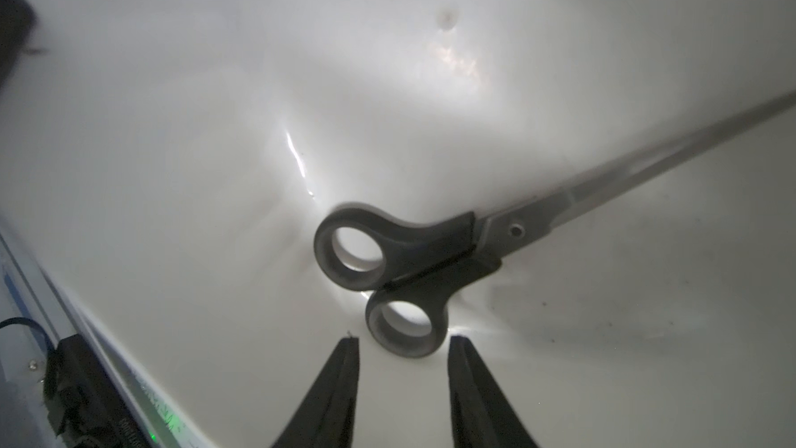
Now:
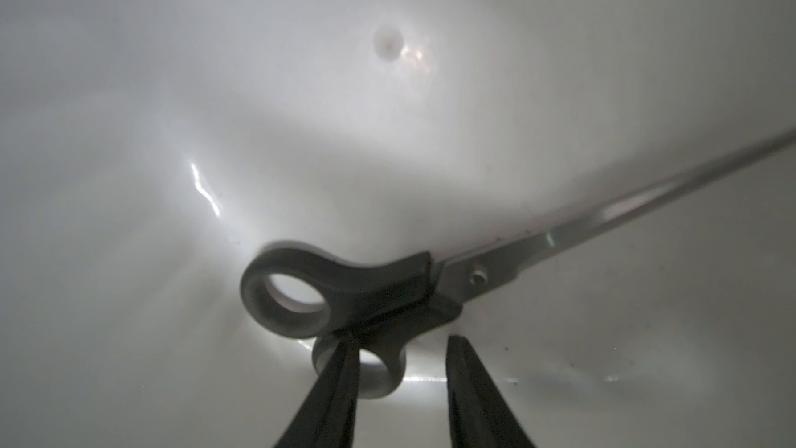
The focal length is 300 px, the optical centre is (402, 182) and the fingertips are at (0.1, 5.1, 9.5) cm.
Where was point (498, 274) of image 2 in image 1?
[534, 228]
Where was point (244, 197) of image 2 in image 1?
[324, 157]
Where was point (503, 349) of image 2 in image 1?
[540, 304]
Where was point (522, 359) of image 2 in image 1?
[558, 315]
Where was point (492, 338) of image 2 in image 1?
[531, 293]
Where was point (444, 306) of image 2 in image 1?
[485, 259]
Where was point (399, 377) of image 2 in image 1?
[442, 333]
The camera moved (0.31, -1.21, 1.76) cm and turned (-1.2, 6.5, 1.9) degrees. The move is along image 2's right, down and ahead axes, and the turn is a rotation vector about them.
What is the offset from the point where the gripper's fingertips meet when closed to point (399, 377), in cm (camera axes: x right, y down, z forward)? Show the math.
Match in image 1: (442, 333)
Lens distortion: small
Corrected for the turn = (442, 333) rotated by (1.2, -6.5, -1.9) degrees = (412, 323)
Parallax in y = 323 - 377 = -54 px
Pixels from centre = 323 - 182 = 141 px
Depth = (focal length * move down - pixels from centre * move ahead) / parallax = (300 * (-1.21) - 141 * 1.76) / (-54) = (-363 - 248.16) / (-54) = -611.16 / (-54) = 11.3 cm
Right of the camera ≈ -0.1 cm
Down from the camera ≈ 6.8 cm
From the fingertips = (right, down, depth) - fingertips = (-0.1, 6.8, 11.3) - (0.1, 5.1, 9.5) = (-0.2, 1.7, 1.8) cm
Between the fingers? no
